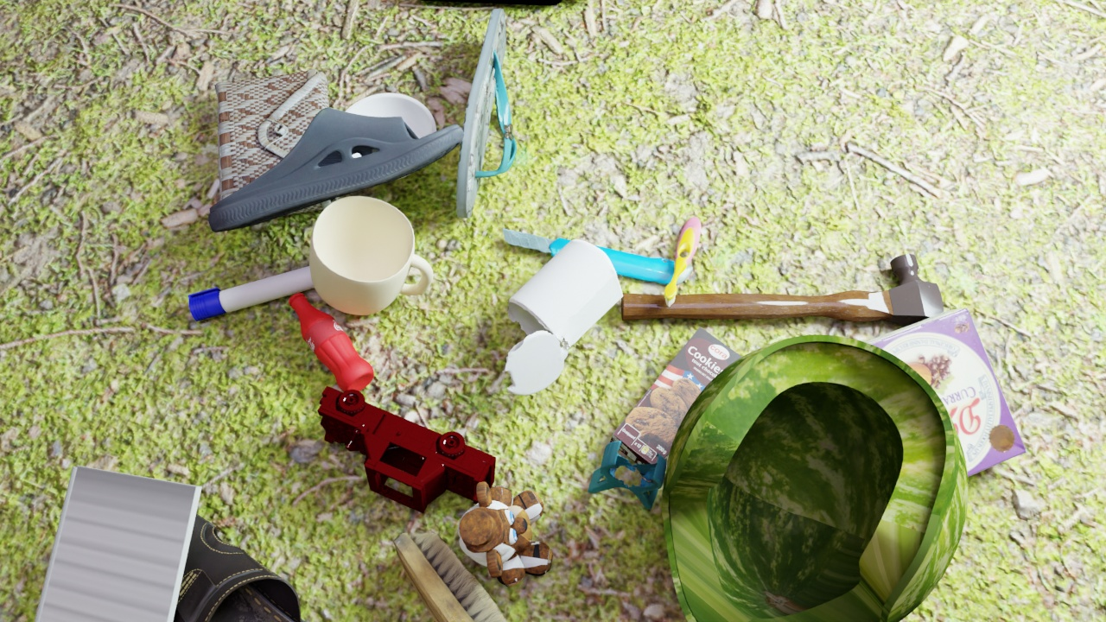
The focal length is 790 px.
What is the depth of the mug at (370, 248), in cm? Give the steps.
Edge pixels: (309, 267), (431, 267)
Actual span ≈ 12.1 cm
Apparent span = 431 - 309 = 122 px
Distance = focal length * actual span / apparent span = 790 * 12.1 / 122 = 78.4 cm
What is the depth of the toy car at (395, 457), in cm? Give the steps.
Edge pixels: (318, 410), (492, 483)
Actual span ≈ 17.2 cm
Apparent span = sqrt((492 - 318)^2 + (483 - 410)^2) = 189 px
Distance = focal length * actual span / apparent span = 790 * 17.2 / 189 = 71.9 cm
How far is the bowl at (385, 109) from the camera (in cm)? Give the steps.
Edge pixels: (356, 101), (436, 130)
Actual span ≈ 9.4 cm
Apparent span = sqrt((436 - 356)^2 + (130 - 101)^2) = 85 px
Distance = focal length * actual span / apparent span = 790 * 9.4 / 85 = 87.4 cm
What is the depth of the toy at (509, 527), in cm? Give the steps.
Edge pixels: (504, 487), (504, 584)
Actual span ≈ 8.3 cm
Apparent span = 584 - 487 = 97 px
Distance = focal length * actual span / apparent span = 790 * 8.3 / 97 = 67.6 cm
